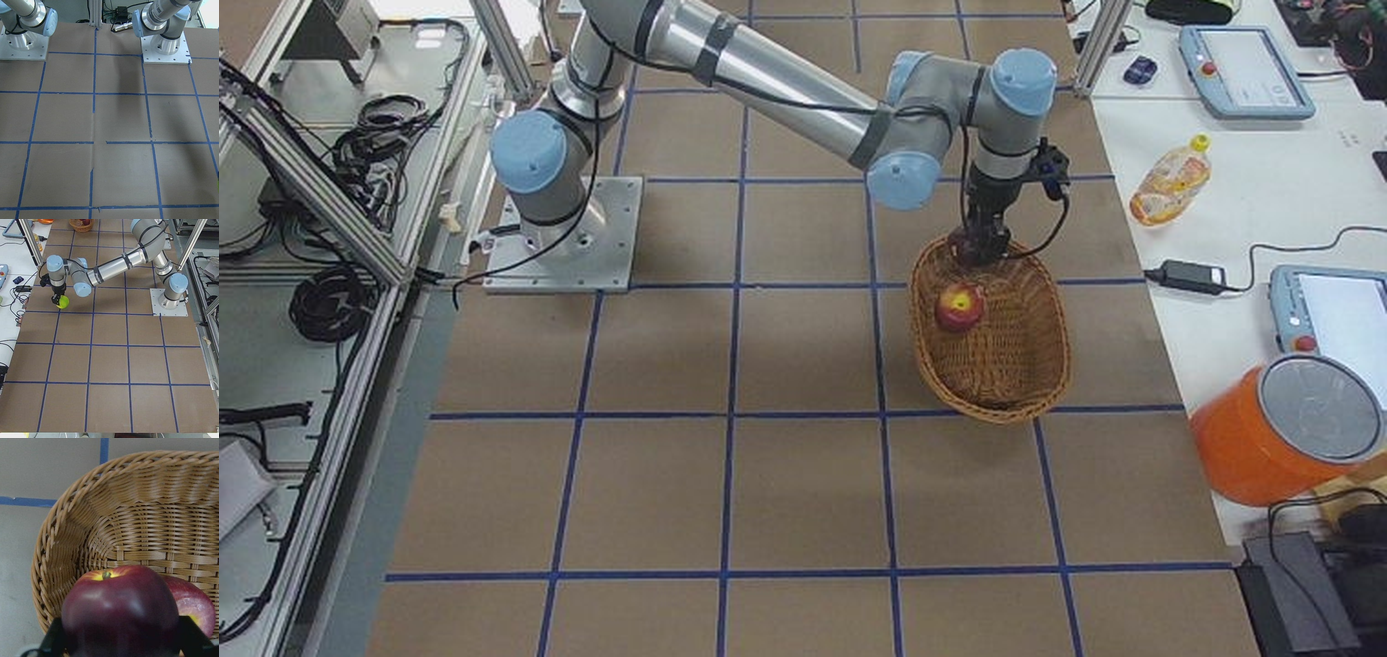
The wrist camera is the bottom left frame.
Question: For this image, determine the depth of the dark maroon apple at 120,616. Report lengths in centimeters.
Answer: The depth is 12.9 cm.

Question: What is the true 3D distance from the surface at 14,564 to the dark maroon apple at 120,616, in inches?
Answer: Straight line: 7.3 in.

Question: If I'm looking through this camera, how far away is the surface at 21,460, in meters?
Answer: Depth: 0.249 m.

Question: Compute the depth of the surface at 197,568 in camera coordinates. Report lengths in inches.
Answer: Approximately 10.3 in.

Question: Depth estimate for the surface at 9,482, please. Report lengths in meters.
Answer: 0.251 m.

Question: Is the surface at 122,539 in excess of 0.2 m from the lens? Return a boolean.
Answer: true

